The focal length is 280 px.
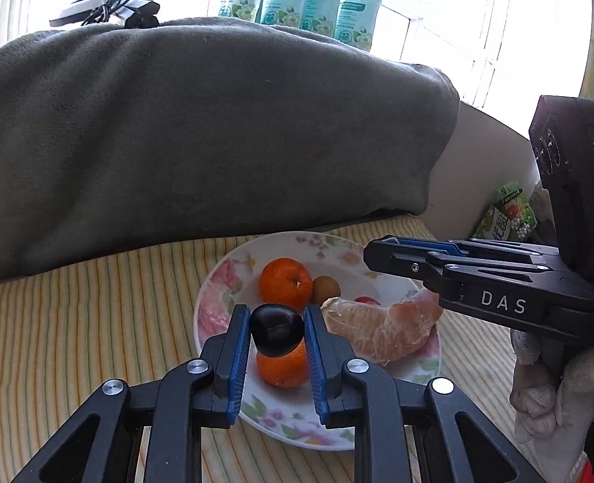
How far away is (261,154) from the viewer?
0.220 m

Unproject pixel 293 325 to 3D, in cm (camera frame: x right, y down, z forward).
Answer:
(-0.1, 3.4, 11.0)

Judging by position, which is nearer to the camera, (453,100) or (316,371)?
(316,371)

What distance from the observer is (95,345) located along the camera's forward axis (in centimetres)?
15.0

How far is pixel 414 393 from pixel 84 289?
0.755 feet

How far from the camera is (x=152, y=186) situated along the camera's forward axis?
192mm

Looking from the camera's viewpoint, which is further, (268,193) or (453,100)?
(453,100)

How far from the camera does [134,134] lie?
15.9cm

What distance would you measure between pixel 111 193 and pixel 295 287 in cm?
15.4

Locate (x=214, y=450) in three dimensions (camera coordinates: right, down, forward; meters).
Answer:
(-0.046, 0.123, 0.126)

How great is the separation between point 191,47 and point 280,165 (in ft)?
0.405

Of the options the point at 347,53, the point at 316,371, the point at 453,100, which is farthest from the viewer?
the point at 453,100

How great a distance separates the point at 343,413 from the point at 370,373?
15 mm

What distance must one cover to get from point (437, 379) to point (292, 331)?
0.060 meters

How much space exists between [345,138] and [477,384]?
25.3 cm

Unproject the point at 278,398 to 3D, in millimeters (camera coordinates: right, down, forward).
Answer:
(-9, 94, 149)

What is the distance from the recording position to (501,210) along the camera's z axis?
0.531m

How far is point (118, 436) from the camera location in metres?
0.044

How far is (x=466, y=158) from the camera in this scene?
1.285 feet

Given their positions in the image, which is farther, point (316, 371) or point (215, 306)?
point (215, 306)

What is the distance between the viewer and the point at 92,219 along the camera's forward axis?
0.177 meters

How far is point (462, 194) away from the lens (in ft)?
1.516

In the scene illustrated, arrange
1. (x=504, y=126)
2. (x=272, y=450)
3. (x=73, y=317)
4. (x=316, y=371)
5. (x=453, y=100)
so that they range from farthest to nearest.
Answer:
(x=504, y=126)
(x=453, y=100)
(x=73, y=317)
(x=272, y=450)
(x=316, y=371)
